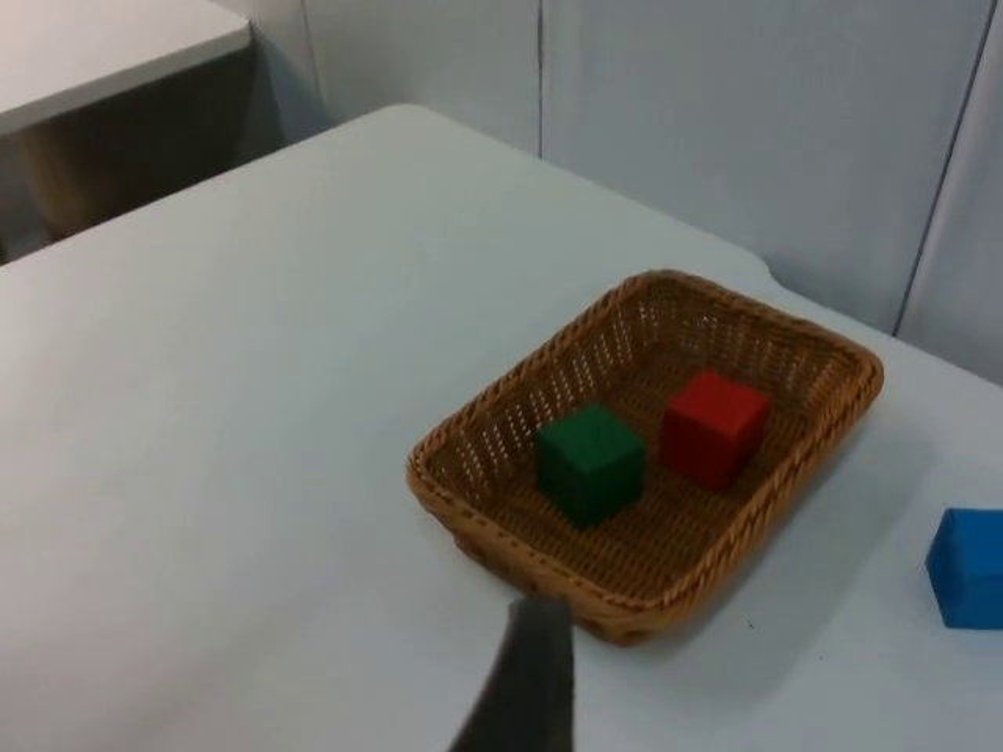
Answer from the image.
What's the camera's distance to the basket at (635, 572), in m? Its depth is about 0.571 m.
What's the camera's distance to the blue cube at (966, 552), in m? Its depth is about 0.531 m.
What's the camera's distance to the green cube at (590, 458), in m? Its depth is about 0.572 m.
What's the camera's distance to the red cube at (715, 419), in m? Its depth is about 0.598 m.
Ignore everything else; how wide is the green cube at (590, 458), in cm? Around 7.2 cm, I'd say.
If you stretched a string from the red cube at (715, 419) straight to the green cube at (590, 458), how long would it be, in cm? Estimated: 8.8 cm.
